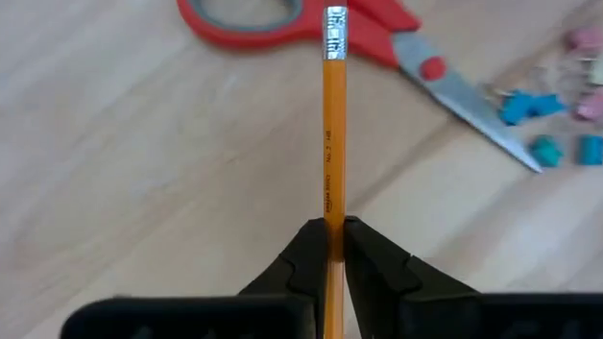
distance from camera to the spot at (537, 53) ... 147 mm
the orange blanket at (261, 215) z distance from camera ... orange blanket not visible
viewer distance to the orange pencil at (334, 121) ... 88 mm
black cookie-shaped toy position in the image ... black cookie-shaped toy not visible
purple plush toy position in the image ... no purple plush toy in this image
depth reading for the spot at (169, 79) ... 124 mm
